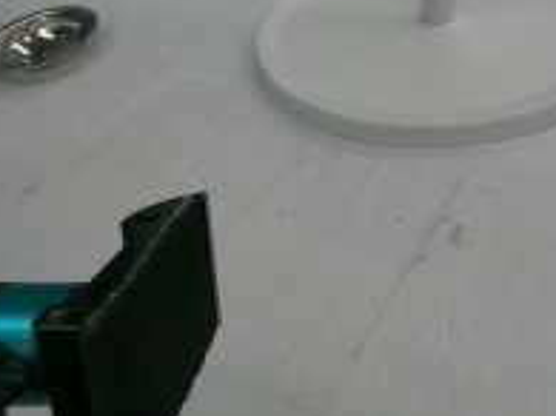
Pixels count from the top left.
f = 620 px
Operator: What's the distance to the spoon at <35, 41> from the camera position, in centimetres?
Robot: 41.2 centimetres.
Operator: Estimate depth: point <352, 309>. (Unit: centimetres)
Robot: It's roughly 21.7 centimetres from the lens.
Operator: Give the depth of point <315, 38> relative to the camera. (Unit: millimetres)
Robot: Somewhere near 341 millimetres.
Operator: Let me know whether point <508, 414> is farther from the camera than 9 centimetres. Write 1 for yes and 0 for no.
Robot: 1
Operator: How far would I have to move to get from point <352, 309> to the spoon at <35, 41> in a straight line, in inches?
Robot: Somewhere around 11.7 inches.
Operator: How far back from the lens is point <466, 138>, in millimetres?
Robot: The camera is 266 millimetres from point <466, 138>.
